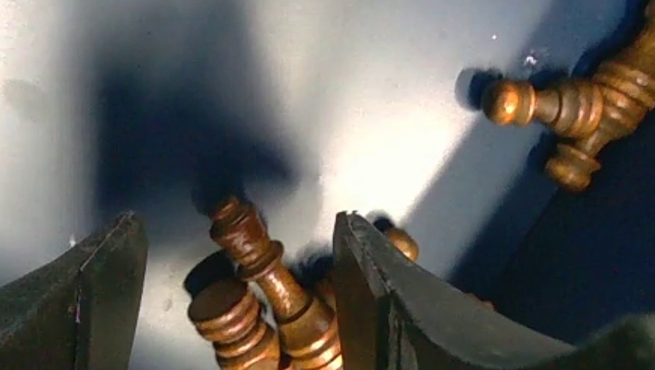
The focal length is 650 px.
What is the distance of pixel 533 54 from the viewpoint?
6.91 inches

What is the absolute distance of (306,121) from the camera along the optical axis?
16.4cm

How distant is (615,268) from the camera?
0.162 m

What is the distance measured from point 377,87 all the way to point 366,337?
0.270 ft

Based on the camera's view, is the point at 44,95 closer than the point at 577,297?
Yes

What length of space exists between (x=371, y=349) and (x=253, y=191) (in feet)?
0.255

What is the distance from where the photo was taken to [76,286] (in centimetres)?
9.5

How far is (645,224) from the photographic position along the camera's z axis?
160 millimetres

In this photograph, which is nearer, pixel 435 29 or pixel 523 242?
pixel 435 29

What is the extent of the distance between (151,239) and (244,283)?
0.085 ft

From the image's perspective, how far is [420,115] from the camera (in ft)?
0.565

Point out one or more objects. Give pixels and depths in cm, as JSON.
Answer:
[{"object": "blue tray", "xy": [6, 68], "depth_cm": 14.1}]

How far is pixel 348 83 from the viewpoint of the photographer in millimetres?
164

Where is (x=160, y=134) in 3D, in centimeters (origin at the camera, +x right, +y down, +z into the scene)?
(-4.1, -1.2, 15.5)

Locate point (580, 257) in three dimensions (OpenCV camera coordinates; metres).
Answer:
(0.063, 0.018, 0.172)

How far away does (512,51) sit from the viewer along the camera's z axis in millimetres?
174

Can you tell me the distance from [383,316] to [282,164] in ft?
0.271

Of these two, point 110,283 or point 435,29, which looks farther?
point 435,29
